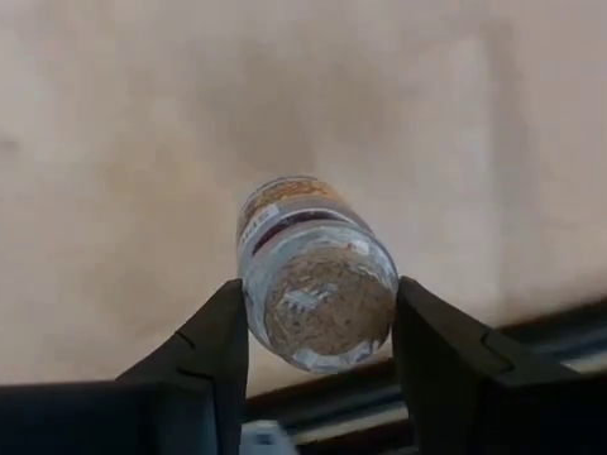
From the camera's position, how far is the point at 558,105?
183mm

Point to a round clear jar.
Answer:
[316, 290]

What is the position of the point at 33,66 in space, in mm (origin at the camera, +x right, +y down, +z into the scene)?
(-113, -68, 164)

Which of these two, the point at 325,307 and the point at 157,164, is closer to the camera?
the point at 325,307

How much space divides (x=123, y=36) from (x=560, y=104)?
0.187 m

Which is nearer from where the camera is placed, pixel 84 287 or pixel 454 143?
pixel 454 143

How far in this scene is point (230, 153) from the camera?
0.185 m

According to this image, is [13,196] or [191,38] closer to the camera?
[191,38]

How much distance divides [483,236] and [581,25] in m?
0.097

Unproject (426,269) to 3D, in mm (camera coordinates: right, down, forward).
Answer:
(64, 22, 218)

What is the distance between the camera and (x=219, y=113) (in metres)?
0.176

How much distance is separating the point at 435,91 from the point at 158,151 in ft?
0.408

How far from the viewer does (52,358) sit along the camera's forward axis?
0.234m

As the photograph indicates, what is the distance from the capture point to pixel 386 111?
0.591ft

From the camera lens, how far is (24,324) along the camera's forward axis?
0.731 feet

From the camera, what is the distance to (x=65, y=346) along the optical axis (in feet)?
0.758

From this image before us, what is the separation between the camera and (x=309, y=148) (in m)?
0.186

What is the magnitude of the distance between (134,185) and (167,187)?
0.016 metres
